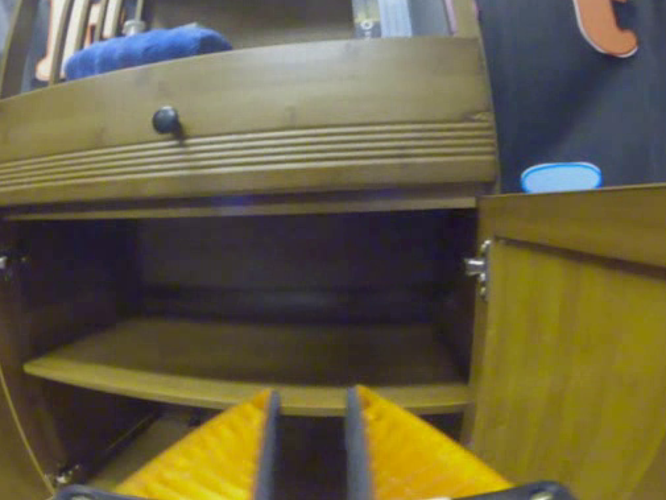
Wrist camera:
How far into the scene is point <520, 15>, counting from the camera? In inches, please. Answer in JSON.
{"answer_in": 26.7}

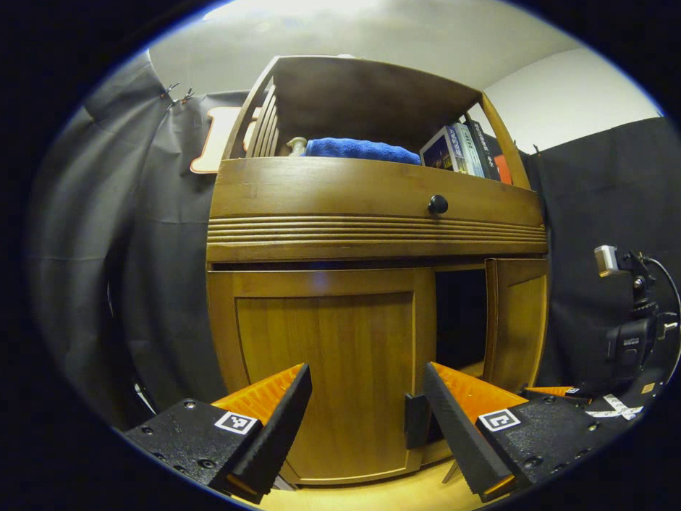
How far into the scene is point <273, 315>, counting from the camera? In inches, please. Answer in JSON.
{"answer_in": 9.4}

